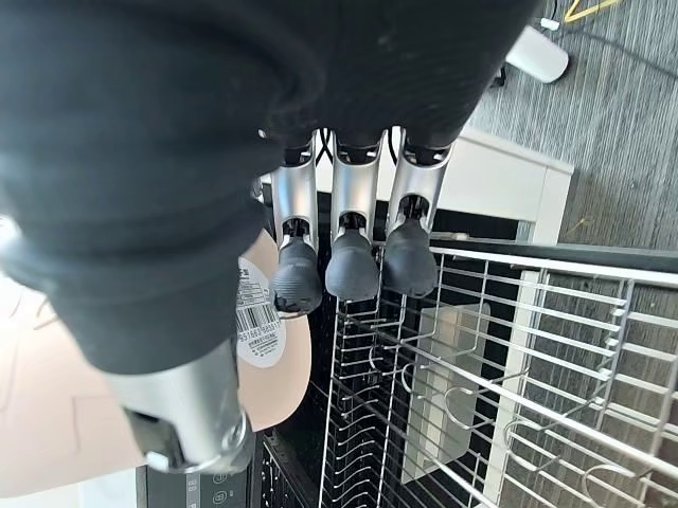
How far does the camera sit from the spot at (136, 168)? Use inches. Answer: About 1.8 in.
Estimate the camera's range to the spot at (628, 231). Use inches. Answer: About 22.2 in.
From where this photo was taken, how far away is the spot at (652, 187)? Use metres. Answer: About 0.540 m.
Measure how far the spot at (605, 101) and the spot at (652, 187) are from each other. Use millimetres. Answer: About 179 mm.
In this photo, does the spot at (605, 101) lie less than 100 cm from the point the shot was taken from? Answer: Yes.
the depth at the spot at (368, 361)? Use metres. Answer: About 0.447 m.
